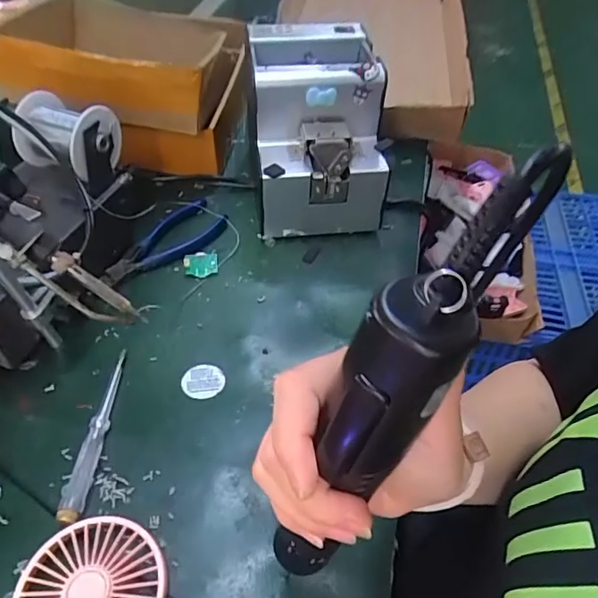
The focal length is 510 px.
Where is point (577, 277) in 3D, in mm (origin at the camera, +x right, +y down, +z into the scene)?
(528, -41, 974)

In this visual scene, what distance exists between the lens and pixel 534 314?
838 millimetres

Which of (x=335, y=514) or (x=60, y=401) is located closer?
(x=335, y=514)

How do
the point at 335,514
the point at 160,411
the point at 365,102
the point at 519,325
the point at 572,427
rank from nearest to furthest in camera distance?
1. the point at 335,514
2. the point at 572,427
3. the point at 160,411
4. the point at 365,102
5. the point at 519,325

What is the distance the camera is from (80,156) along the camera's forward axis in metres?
0.430

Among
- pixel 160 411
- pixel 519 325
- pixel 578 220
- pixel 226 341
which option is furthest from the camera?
pixel 578 220

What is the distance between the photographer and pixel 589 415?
269 millimetres

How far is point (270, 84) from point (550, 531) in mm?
414

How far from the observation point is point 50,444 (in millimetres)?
381

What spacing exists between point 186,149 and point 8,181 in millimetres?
285

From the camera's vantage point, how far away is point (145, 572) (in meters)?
0.318

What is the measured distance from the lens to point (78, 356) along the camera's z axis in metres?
0.438

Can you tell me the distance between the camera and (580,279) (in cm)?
97.1

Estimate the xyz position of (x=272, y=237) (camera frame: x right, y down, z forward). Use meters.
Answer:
(-0.027, -0.063, 0.531)

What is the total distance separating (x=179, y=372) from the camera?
0.425m

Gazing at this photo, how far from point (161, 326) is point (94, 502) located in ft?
0.499

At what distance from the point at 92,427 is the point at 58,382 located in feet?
0.212

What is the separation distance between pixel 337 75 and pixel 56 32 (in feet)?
1.292

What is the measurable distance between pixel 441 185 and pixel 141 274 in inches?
29.82

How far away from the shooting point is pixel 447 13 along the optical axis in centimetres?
105.2

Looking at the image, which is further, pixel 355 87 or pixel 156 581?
pixel 355 87

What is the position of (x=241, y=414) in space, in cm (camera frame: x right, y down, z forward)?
(-4.5, 8.9, 39.8)

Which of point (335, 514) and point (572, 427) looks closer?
point (335, 514)
